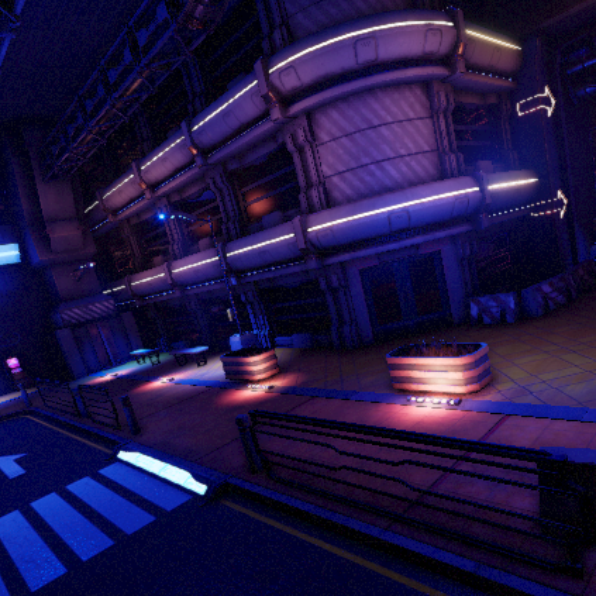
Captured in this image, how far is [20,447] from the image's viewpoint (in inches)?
568

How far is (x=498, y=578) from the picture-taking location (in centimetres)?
397

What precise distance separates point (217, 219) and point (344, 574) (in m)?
17.5

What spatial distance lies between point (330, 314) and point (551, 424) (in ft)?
33.2

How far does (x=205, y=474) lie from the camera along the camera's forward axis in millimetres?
8236

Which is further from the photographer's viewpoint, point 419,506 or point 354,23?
point 354,23

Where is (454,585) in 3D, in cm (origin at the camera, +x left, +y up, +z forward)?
(-163, -299, 426)

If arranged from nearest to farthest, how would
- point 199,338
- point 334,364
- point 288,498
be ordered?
point 288,498 < point 334,364 < point 199,338

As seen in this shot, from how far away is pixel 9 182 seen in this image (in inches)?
994

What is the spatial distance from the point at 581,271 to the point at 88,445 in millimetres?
16934

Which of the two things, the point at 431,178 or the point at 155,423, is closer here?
the point at 155,423

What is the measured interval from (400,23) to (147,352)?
688 inches

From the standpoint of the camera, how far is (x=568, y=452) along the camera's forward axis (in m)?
4.27

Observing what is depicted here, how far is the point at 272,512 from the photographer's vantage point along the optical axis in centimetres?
665

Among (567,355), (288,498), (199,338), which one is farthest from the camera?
(199,338)

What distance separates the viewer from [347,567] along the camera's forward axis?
4.98 meters

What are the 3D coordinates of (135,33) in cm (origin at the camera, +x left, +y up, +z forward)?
(468, 766, 1474)

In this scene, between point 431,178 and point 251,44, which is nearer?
point 431,178

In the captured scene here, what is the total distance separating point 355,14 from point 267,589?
1481 centimetres

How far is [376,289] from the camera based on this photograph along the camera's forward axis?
1546 centimetres

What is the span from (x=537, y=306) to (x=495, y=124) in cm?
827

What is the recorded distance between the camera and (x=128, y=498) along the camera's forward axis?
854 cm

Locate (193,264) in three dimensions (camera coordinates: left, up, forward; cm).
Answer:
(450, 136, 2058)
